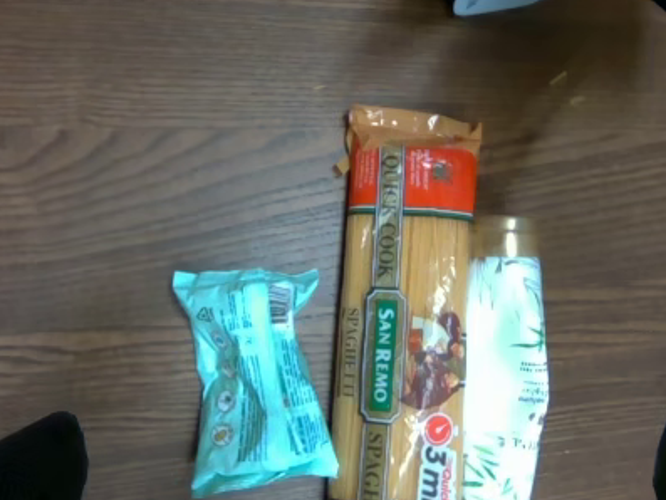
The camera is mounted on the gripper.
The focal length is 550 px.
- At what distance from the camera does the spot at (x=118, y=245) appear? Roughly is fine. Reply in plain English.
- About 0.34 m.
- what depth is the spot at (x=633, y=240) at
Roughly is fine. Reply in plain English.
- About 0.41 m.
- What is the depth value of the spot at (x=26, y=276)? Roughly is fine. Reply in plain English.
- Maybe 0.33 m.
